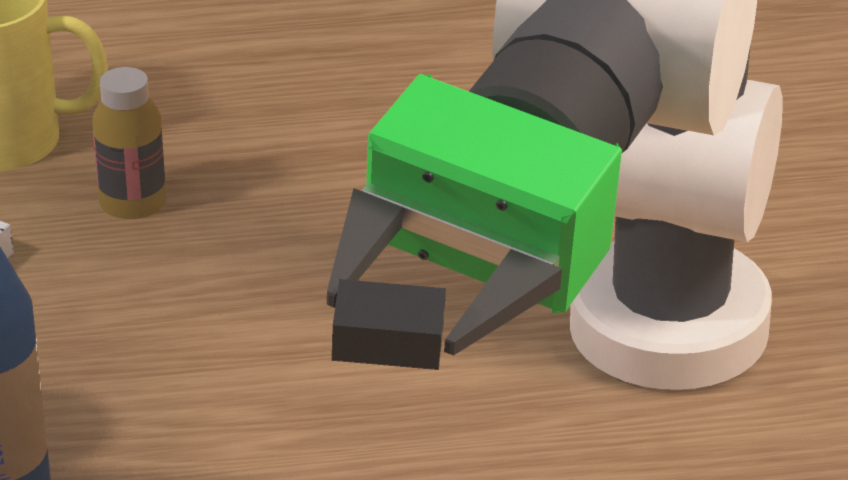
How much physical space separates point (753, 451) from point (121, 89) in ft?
1.509

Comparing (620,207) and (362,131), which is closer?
(620,207)

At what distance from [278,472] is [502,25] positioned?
449mm

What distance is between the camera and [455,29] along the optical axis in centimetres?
202.4

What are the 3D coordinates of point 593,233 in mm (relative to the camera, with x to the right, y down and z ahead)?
(71, -3, 1190)

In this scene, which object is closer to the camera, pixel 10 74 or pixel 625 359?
pixel 625 359

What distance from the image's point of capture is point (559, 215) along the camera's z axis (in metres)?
1.157

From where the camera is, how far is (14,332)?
1519 millimetres

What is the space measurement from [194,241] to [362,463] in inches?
9.59

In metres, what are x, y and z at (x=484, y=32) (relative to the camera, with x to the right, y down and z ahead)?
(0.043, -0.147, 2.021)

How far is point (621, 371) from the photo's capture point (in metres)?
1.694

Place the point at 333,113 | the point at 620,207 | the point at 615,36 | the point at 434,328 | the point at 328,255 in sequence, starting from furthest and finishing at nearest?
the point at 333,113 → the point at 328,255 → the point at 620,207 → the point at 615,36 → the point at 434,328

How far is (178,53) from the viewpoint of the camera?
199.9 centimetres

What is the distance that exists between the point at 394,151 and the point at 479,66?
0.810 m

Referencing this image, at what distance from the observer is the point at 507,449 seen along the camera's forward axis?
5.422ft

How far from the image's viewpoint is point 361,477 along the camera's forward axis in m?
1.633

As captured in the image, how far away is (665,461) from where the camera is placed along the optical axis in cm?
164.4

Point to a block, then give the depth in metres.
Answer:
[388, 324], 1.130 metres
